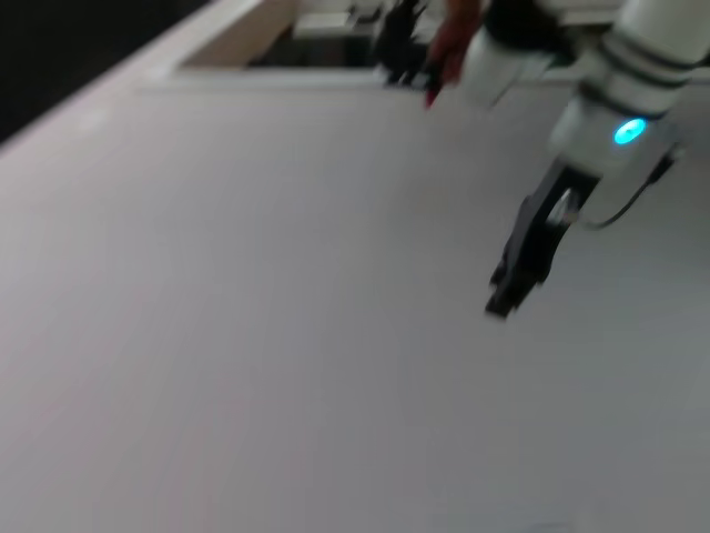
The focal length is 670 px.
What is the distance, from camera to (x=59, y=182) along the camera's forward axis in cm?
119.1

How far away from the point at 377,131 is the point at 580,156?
729 mm

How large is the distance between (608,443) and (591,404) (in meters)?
0.048

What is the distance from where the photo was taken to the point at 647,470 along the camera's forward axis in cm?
61.8

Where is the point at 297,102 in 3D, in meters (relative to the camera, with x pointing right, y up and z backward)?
(-0.101, 0.338, -1.371)

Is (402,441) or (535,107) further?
(535,107)

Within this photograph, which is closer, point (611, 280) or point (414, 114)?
point (611, 280)

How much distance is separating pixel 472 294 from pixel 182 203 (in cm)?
51.1

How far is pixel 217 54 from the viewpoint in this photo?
1.771m

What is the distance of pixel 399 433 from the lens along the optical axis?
2.198ft

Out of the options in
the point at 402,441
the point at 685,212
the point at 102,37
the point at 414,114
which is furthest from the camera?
the point at 102,37

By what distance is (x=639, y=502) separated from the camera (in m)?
0.597

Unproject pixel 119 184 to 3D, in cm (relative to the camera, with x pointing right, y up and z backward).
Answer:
(-39.0, 14.5, -116.2)

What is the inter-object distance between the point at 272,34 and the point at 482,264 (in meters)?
1.368

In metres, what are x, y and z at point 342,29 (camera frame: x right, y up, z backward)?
(-0.015, 0.689, -1.948)

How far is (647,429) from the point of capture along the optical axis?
650mm

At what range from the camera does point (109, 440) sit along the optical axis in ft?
2.305

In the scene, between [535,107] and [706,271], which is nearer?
[706,271]

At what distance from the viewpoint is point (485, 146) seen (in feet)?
3.741

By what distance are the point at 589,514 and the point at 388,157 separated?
2.290 ft

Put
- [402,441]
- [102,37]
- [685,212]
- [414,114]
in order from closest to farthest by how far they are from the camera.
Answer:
[402,441], [685,212], [414,114], [102,37]

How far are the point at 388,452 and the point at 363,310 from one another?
8.57 inches

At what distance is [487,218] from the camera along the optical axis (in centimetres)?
96.4
